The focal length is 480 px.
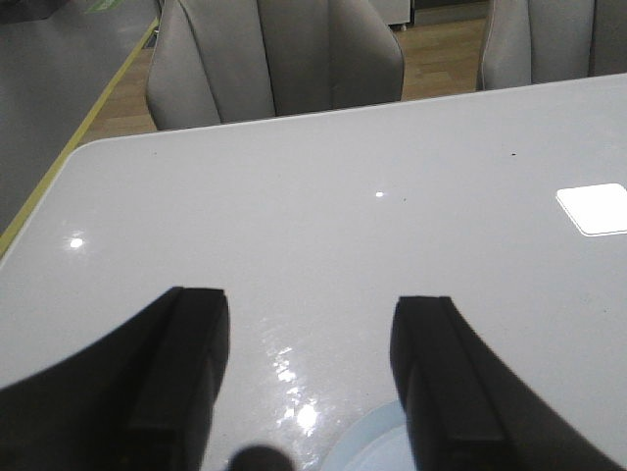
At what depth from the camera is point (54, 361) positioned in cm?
43.9

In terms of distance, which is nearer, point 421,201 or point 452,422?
point 452,422

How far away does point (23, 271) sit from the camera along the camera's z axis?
0.540 meters

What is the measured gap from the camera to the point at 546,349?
395 millimetres

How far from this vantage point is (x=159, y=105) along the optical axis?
0.888 m

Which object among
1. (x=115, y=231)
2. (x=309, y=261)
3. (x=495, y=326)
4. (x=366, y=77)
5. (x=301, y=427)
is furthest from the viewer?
(x=366, y=77)

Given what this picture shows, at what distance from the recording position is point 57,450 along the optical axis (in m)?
0.061

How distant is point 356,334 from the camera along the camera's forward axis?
428 mm

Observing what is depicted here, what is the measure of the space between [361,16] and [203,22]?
304 mm

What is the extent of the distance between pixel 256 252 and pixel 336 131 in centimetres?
26.7

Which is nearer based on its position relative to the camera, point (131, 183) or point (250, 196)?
point (250, 196)

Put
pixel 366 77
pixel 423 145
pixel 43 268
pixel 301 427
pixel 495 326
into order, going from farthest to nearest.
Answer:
pixel 366 77 > pixel 423 145 > pixel 43 268 > pixel 495 326 > pixel 301 427

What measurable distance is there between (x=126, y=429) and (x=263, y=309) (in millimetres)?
389

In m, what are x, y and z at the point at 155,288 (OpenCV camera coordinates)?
(-0.164, 0.077, 0.497)

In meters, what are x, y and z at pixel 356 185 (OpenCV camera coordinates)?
(0.053, -0.035, 0.603)

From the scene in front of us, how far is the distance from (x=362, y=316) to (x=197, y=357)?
36.3 cm

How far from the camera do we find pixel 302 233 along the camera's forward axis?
542 mm

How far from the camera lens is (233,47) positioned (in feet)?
3.179

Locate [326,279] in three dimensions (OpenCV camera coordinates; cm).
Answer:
(1.2, 6.6, 48.3)

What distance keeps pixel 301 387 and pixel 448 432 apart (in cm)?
33.8

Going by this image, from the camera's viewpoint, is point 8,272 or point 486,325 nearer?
point 486,325

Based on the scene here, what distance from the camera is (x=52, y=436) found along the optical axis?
60 mm

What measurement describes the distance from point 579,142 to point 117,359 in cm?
67.0
